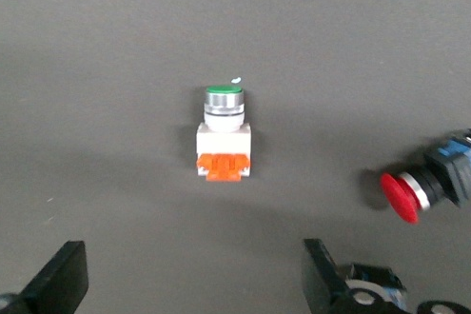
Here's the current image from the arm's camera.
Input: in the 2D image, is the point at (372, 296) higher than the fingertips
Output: No.
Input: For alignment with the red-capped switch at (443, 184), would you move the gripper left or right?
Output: Right, that's it.
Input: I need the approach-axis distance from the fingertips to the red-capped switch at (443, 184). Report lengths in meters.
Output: Roughly 0.094 m.
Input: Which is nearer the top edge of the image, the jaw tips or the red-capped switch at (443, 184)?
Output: The red-capped switch at (443, 184) is nearer the top of the image than the jaw tips.
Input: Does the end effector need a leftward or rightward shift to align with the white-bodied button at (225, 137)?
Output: Looks like right.
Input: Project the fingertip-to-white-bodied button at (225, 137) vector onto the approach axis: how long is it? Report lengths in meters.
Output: Around 0.093 m to go.
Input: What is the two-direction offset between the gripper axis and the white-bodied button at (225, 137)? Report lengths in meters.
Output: You'd move 0.015 m right and 0.046 m up.
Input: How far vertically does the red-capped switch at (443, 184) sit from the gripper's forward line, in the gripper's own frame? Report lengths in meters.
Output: 0.013 m up in the wrist view.
